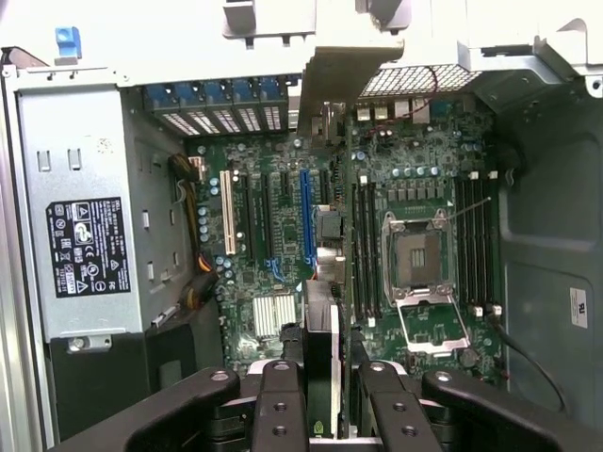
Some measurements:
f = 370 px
Would you say the spot at pixel (500, 336) or the spot at pixel (260, 112) is farther from the camera? Answer in a sentence.
Given the spot at pixel (500, 336) and the spot at pixel (260, 112), the farther one from the lens is the spot at pixel (500, 336).
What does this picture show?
It shows a black gripper reaching into an open desktop computer case with a green motherboard inside.
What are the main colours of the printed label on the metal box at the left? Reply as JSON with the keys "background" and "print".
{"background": "black", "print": "white"}
Between the spot at pixel (283, 250) and the spot at pixel (52, 243), what's closest to the camera? Answer in a sentence.
Between the spot at pixel (283, 250) and the spot at pixel (52, 243), the one more in the foreground is the spot at pixel (52, 243).
The CPU socket at (415, 260) further away than the spot at pixel (567, 189)?
yes
Give me the range from the camera to the point at (324, 330). (Unit: mm) Answer in a sentence.
The distance between the lens and the point at (324, 330) is 126 millimeters.
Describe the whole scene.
An open computer case is seen from above, with a green circuit board full of slots and connectors inside it. A metal box with a printed label sits on the left, and a square metal-framed socket is on the right side of the board. Black gripper fingers reach in from the bottom, around a card-like part standing upright.
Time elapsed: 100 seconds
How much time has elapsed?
100 seconds
